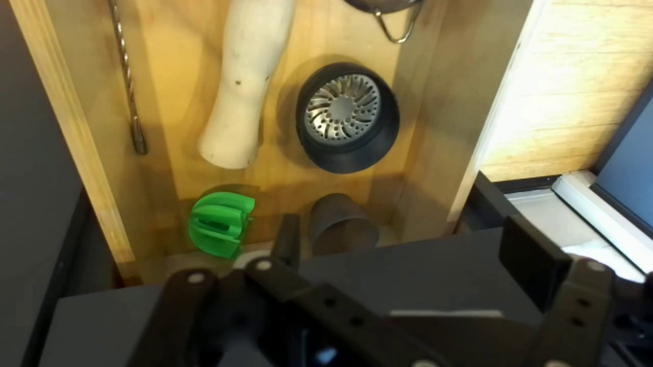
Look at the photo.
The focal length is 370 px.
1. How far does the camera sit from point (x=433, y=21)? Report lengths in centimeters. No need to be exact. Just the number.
30
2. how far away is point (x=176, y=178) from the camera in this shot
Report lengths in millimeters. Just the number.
320
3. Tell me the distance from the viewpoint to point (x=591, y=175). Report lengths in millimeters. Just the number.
1481
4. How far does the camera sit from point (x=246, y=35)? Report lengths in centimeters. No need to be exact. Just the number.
23
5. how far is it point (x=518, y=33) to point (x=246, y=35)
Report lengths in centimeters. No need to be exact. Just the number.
17
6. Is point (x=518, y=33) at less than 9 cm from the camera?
No
